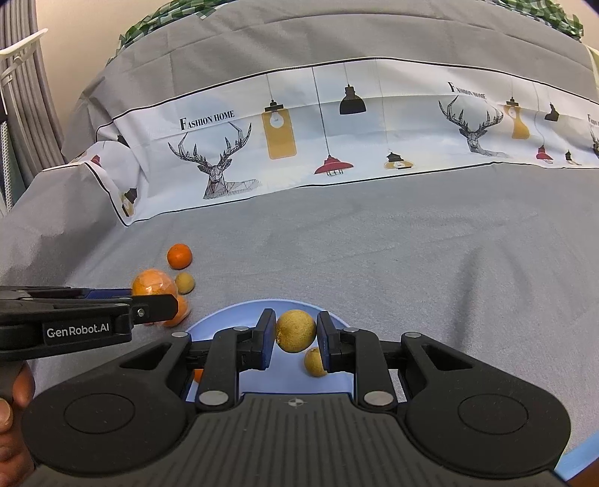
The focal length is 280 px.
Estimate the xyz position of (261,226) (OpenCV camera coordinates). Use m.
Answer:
(-0.056, -0.040, 0.438)

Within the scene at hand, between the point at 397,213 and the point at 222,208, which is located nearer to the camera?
the point at 397,213

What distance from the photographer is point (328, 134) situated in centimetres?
57.2

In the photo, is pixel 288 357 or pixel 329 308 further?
pixel 329 308

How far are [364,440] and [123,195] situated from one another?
0.646 metres

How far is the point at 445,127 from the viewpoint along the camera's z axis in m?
0.537

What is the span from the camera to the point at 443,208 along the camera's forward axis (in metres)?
0.397

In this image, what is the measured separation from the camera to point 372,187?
0.480 metres

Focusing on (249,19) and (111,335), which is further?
(249,19)

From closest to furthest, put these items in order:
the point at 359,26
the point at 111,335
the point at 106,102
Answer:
the point at 111,335, the point at 359,26, the point at 106,102

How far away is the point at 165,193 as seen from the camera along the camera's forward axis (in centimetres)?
59.5

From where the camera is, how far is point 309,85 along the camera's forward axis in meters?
0.521

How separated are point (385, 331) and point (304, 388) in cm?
9.6

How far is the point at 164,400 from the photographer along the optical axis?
2.04 inches

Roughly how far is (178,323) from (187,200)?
33.9 centimetres

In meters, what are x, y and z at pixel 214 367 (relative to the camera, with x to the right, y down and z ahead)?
(-0.023, 0.033, 0.072)

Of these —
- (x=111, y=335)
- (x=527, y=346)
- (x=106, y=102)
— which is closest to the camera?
(x=111, y=335)

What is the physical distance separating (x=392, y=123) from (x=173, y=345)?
24.09 inches

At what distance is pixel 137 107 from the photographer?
51.9 cm

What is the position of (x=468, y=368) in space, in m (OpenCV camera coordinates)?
(0.050, 0.034, 0.065)

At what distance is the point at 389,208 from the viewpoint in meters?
0.417

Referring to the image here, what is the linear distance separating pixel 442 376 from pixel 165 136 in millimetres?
667

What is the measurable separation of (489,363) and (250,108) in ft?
2.011
